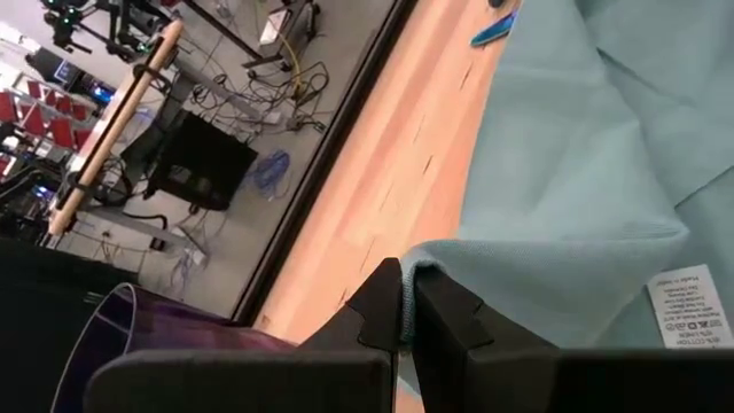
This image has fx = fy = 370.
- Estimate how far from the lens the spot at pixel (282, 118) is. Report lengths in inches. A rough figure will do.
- Maybe 95in.
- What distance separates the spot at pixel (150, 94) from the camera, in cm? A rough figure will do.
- I'd estimate 225cm.
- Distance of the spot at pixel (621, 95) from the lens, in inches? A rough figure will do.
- 9in, roughly.
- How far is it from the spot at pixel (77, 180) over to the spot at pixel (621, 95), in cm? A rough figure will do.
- They're about 228cm apart.
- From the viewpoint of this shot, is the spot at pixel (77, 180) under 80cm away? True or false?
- false
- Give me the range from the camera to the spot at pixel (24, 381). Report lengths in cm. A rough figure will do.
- Roughly 192cm.
